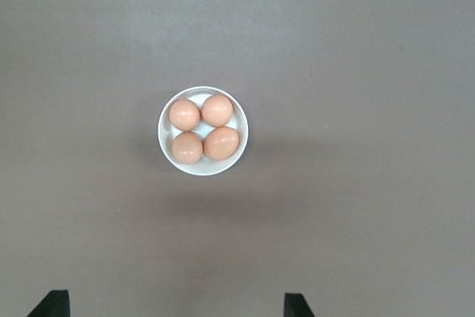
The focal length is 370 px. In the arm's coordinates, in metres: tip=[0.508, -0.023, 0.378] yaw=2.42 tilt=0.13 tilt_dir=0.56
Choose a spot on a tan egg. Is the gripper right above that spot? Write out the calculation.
Tan egg: at (221, 142)
Going straight down, the gripper lands at: (202, 152)
Error right in the picture: about 0.026 m
Error up in the picture: about 0.012 m
Picture right, in the arm's axes = (cos(yaw), sin(yaw)) = (cos(2.42), sin(2.42)) = (-0.751, 0.661)
Picture up, in the arm's axes = (-sin(yaw), cos(yaw)) = (-0.661, -0.751)
Move = error right * picture right + error up * picture up = 0.026 * (-0.751, 0.661) + 0.012 * (-0.661, -0.751) = (-0.027, 0.008) m
New position = tip + move = (0.508, -0.023) + (-0.027, 0.008) = (0.481, -0.015) m
Distance to move = sqrt((-0.027)^2 + 0.008^2) = 0.028 m
Lined up (within 0.02 m)? 0.028 >= 0.02, so no
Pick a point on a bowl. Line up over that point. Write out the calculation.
Bowl: at (206, 166)
Going straight down, the gripper lands at: (202, 152)
Error right in the picture: about 0.006 m
Error up in the picture: about -0.022 m
Picture right, in the arm's axes = (cos(yaw), sin(yaw)) = (cos(2.42), sin(2.42)) = (-0.751, 0.661)
Picture up, in the arm's axes = (-sin(yaw), cos(yaw)) = (-0.661, -0.751)
Move = error right * picture right + error up * picture up = 0.006 * (-0.751, 0.661) + (-0.022) * (-0.661, -0.751) = (0.010, 0.020) m
New position = tip + move = (0.508, -0.023) + (0.010, 0.020) = (0.518, -0.003) m
Distance to move = sqrt(0.010^2 + 0.020^2) = 0.022 m
Lined up to begin with (within 0.02 m)? 0.022 >= 0.02, so no
